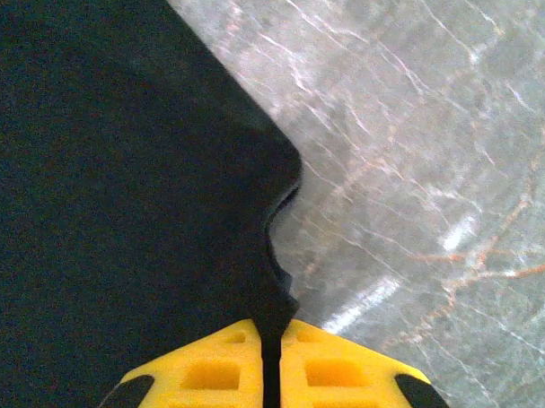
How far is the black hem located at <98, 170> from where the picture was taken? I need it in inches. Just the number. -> 4.7
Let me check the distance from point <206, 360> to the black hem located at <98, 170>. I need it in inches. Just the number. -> 3.2
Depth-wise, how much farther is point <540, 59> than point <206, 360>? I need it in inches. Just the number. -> 2.1
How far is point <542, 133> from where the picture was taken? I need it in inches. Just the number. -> 5.0
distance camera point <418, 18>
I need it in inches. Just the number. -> 4.9
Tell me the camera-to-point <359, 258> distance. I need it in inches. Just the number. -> 5.6
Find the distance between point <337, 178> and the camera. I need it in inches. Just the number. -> 5.4
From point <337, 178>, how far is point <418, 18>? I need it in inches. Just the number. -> 2.5
